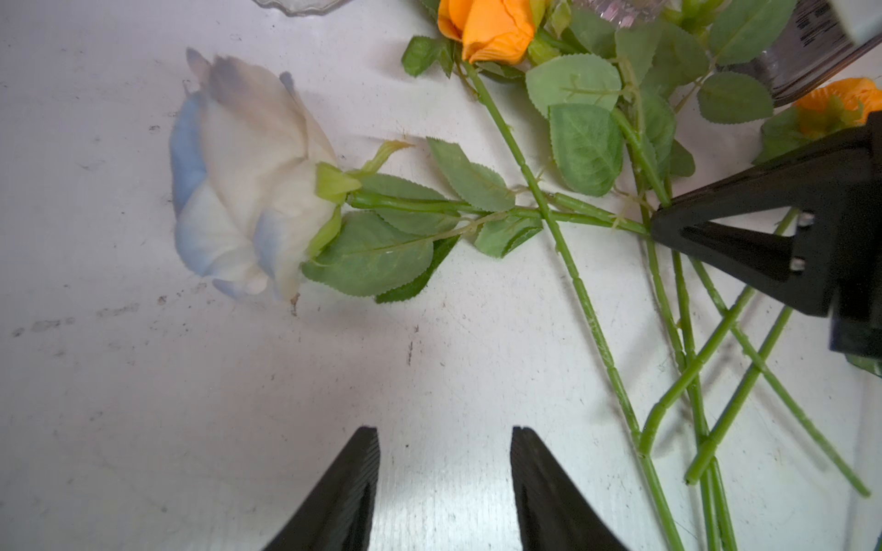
The white rose located at 248,181: still ahead of the fingertips after they advance 70 millimeters in the direction they face? Answer yes or no.
Answer:
no
Lateral offset, tool tip to the white rose located at 248,181? Roughly is fine. Use a full sentence.
Answer:
Seen from the wrist camera, the white rose located at 248,181 is offset from the fingertips by 55 millimeters left.
Is it an upward or downward move in the gripper's image to point at the white rose located at 248,181? Use a full sentence.
Answer:
To point right at the white rose located at 248,181, the image-frame shift for the gripper is up.
